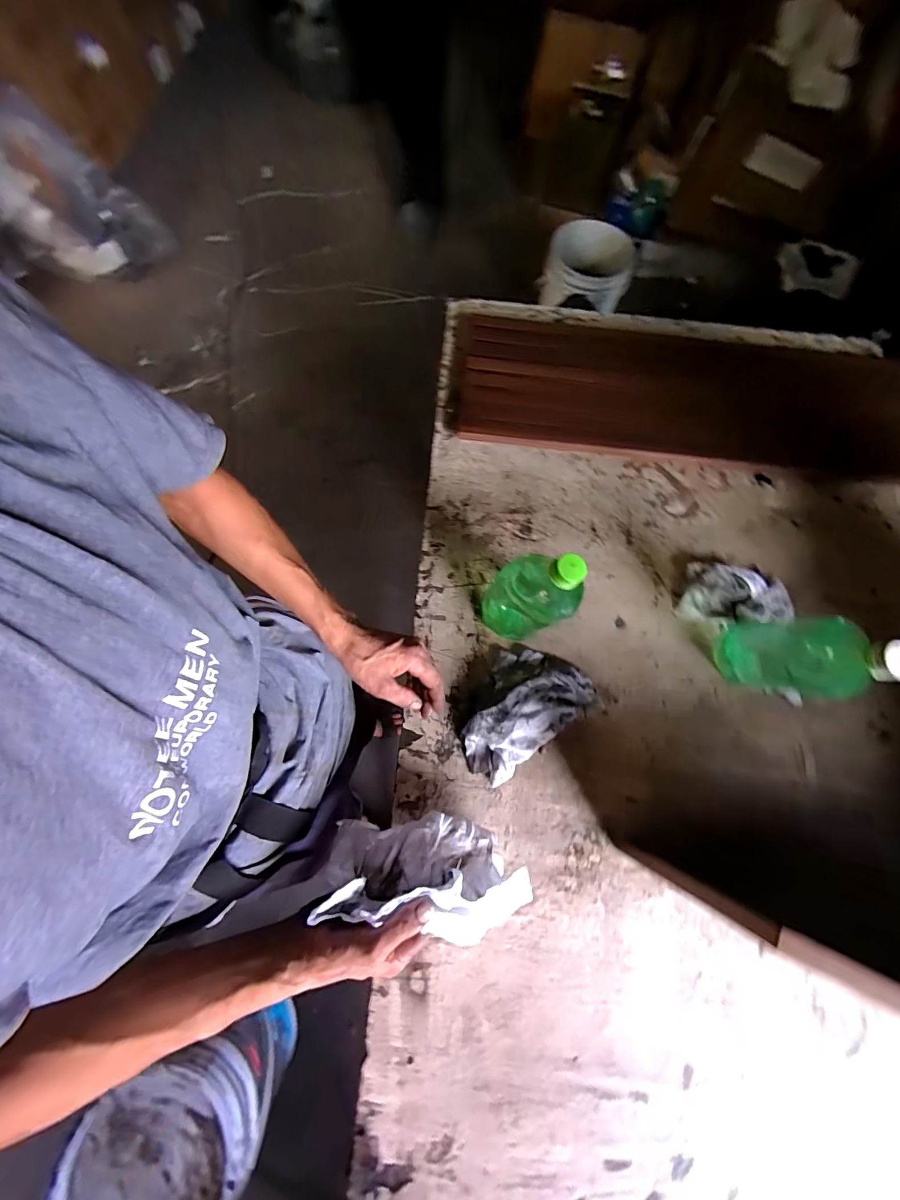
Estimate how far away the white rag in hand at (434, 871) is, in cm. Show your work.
Opposite edges: (323, 868), (533, 898)
Real size ≈ 21.1 cm
Apparent size = √((533 − 323)² + (898 − 868)²) = 212 px
Focal length ≈ 430 px
Distance from the camera = focal length × real size ÷ apparent size = 430 × 21.1 ÷ 212 = 42.8 cm
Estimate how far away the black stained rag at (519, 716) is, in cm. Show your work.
Opposite edges: (469, 771), (583, 672)
Real size ≈ 18.9 cm
Apparent size = √((583 − 469)² + (771 − 672)²) = 151 px
Distance from the camera = focal length × real size ÷ apparent size = 430 × 18.9 ÷ 151 = 53.8 cm
